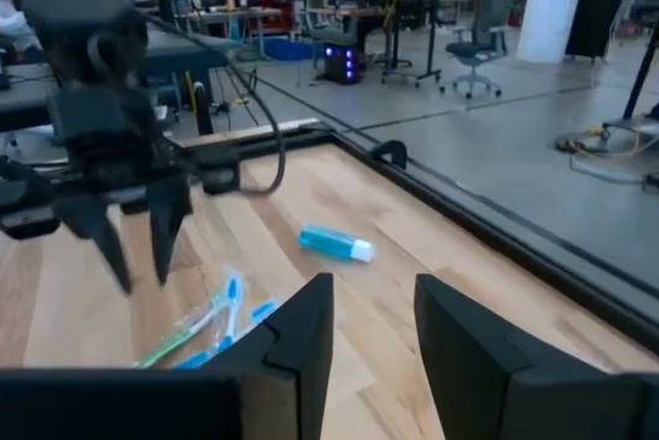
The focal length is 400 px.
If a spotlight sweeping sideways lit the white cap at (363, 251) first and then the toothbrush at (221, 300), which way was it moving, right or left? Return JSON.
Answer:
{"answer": "left"}
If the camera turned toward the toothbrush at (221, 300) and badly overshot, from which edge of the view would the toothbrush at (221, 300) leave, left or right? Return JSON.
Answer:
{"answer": "right"}
